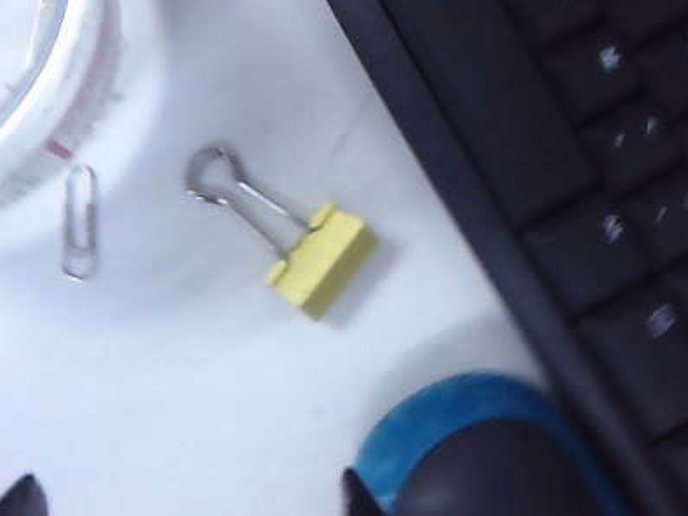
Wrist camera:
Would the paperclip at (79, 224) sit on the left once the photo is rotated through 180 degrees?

No.

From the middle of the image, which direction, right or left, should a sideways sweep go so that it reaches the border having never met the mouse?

Left.

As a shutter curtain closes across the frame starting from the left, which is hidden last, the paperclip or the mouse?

The mouse.

